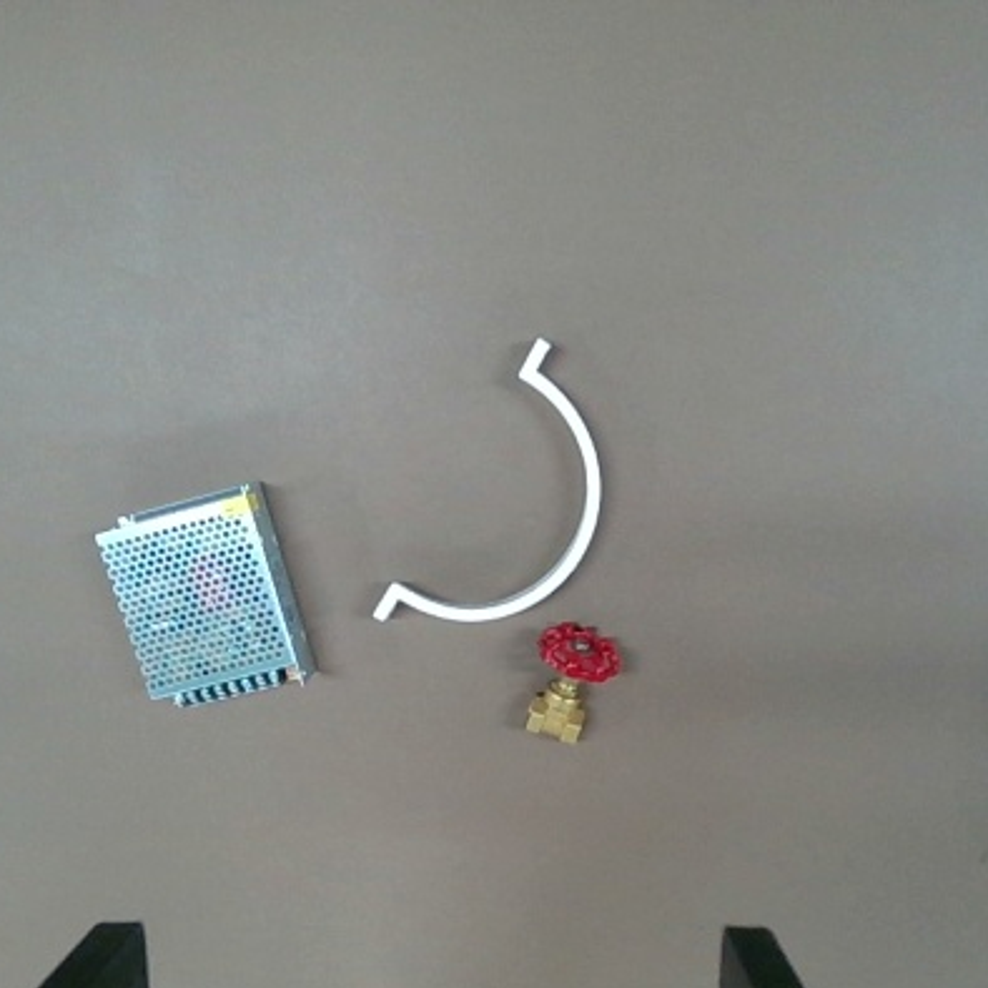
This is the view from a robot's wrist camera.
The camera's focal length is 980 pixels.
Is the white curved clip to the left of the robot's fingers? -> Yes
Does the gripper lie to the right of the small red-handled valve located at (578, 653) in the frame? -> No
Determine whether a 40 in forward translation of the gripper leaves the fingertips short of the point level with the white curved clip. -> No
